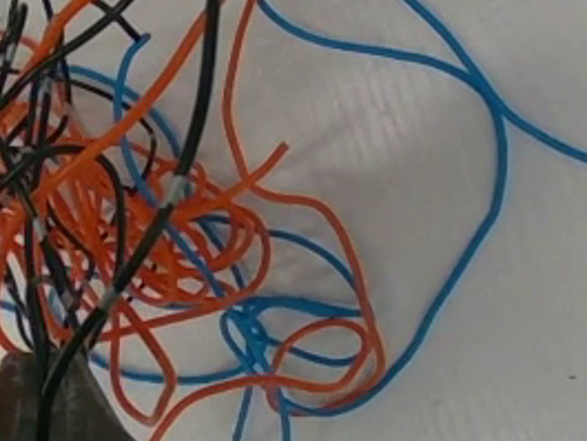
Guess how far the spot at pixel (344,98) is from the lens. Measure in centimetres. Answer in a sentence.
The spot at pixel (344,98) appears at a camera distance of 24.5 cm.

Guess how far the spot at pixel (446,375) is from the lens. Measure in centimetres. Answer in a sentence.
The spot at pixel (446,375) appears at a camera distance of 25.1 cm.

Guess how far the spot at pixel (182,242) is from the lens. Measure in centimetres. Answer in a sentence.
The spot at pixel (182,242) appears at a camera distance of 24.7 cm.

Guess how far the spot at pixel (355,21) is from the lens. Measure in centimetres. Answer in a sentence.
The spot at pixel (355,21) appears at a camera distance of 24.2 cm.

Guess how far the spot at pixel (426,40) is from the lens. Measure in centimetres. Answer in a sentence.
The spot at pixel (426,40) appears at a camera distance of 23.9 cm.

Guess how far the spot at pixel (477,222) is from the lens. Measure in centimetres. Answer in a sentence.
The spot at pixel (477,222) appears at a camera distance of 24.3 cm.

